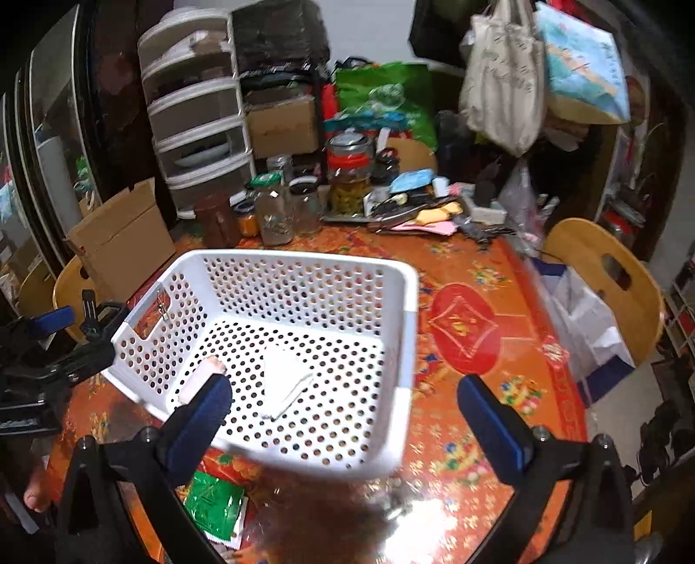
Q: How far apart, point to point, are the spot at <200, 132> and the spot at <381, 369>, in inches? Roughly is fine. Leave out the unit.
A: 23
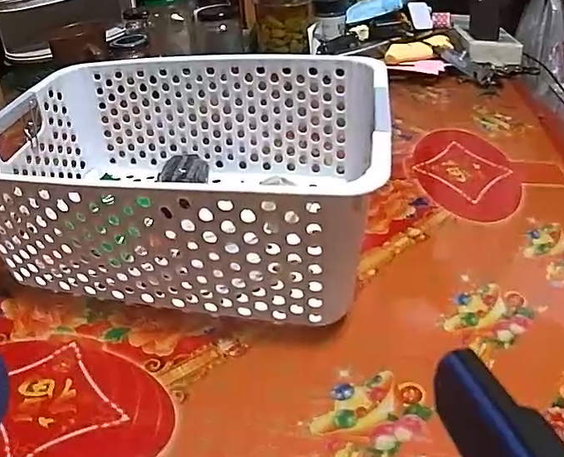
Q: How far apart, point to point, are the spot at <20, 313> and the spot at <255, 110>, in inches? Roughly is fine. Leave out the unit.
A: 11
